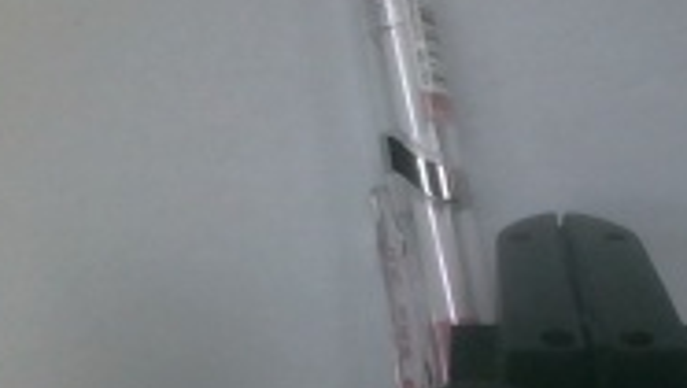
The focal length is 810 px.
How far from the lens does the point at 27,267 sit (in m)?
0.138

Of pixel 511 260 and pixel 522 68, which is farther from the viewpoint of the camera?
pixel 522 68

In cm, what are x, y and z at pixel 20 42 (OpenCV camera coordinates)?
(-5.4, -2.6, 15.1)

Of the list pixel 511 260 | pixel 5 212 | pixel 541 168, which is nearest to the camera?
pixel 511 260

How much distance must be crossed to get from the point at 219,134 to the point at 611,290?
0.247 feet

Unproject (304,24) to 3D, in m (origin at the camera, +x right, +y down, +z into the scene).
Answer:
(-0.006, -0.028, 0.136)

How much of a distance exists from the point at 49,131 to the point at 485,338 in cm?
9.1

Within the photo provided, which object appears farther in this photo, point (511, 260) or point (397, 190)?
point (397, 190)

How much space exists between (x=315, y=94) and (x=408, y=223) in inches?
1.06

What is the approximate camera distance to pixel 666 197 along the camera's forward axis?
0.367 ft

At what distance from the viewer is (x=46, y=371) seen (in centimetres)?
13.2

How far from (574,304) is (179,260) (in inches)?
2.82

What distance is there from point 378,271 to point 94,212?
0.048 meters

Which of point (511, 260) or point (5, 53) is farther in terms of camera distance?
point (5, 53)

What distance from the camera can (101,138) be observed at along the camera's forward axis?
0.141 metres

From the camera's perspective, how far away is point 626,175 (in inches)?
4.51

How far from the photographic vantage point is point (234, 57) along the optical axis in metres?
0.138

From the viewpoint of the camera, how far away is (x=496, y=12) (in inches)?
5.02

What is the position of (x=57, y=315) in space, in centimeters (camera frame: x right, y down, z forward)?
(-4.4, 1.9, 13.5)

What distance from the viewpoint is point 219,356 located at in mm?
125

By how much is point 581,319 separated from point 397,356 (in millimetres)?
45

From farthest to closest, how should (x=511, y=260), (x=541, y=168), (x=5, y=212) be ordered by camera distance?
(x=5, y=212) → (x=541, y=168) → (x=511, y=260)

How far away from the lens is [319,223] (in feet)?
0.414
